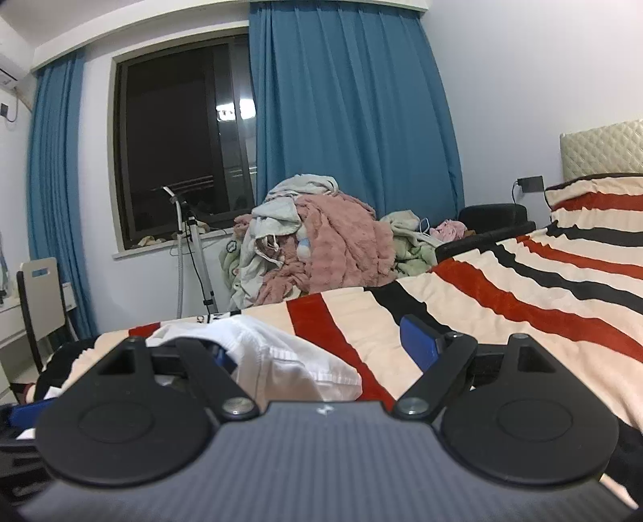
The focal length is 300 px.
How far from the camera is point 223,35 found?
172.5 cm

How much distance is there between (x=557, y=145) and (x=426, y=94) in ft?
3.651

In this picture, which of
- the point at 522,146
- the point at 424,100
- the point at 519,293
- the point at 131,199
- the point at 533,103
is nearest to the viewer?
the point at 519,293

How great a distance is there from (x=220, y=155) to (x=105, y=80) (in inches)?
45.66

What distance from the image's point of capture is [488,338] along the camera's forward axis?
459 millimetres

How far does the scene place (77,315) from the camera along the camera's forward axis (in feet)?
4.555

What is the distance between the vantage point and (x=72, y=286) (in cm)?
139.5

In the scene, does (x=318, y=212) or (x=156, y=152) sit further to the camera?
(x=156, y=152)

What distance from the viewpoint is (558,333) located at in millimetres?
382

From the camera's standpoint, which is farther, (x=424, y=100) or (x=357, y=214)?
(x=424, y=100)

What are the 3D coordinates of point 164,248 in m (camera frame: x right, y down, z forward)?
(-1.019, -0.005, 1.689)

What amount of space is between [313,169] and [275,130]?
349 mm

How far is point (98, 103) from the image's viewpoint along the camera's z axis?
4.820 feet

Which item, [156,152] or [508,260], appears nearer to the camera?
[508,260]

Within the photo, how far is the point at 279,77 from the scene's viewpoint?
5.543ft

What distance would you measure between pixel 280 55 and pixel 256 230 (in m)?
1.250

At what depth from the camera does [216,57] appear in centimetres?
175.6

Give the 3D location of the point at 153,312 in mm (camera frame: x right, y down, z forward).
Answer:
(-1114, 409, 1663)

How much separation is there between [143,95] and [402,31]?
204.2 cm

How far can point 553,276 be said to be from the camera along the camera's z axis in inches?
24.11

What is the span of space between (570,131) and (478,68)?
836mm

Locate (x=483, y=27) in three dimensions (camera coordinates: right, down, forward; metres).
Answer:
(1.030, -1.463, 1.348)

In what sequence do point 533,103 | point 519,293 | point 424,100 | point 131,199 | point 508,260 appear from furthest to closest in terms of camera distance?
1. point 424,100
2. point 131,199
3. point 533,103
4. point 508,260
5. point 519,293
